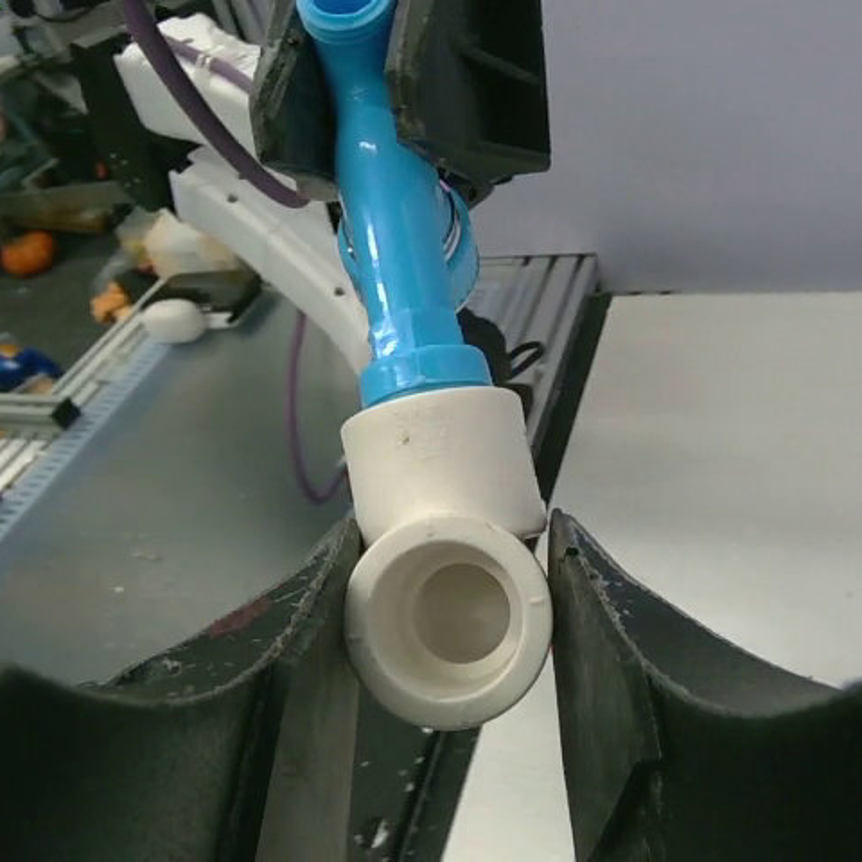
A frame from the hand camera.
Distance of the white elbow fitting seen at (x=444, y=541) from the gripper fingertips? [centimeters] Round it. approximately 3 cm
